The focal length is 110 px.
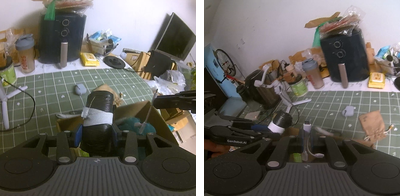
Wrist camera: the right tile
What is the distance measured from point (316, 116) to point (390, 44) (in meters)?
0.78

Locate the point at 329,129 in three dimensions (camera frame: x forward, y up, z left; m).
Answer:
(0.455, -0.130, -0.116)

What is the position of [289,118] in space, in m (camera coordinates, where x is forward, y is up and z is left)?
(0.244, -0.045, 0.028)

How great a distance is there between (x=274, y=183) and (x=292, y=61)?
47.07 inches

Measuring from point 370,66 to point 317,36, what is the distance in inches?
18.01

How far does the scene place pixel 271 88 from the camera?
76.2 centimetres

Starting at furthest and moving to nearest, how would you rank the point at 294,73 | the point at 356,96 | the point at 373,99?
the point at 294,73, the point at 356,96, the point at 373,99

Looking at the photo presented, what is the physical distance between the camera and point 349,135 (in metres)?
0.39

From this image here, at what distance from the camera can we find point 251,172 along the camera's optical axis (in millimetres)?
46

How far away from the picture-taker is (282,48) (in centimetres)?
118.5

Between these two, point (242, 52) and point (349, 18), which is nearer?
point (349, 18)

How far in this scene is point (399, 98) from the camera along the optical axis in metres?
0.39

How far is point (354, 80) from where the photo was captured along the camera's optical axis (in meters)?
0.60

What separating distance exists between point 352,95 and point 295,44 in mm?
819

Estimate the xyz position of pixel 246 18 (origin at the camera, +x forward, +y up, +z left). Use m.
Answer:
(1.071, 1.048, 0.732)

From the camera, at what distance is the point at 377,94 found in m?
0.47

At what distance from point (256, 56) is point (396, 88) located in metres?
1.67

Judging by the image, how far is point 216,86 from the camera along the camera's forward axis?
3934 mm

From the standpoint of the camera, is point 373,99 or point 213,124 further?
point 373,99

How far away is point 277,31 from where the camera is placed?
41.19 inches

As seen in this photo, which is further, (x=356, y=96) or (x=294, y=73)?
(x=294, y=73)

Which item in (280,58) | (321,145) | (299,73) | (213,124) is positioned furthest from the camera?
(280,58)

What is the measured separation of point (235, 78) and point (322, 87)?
6.362 feet
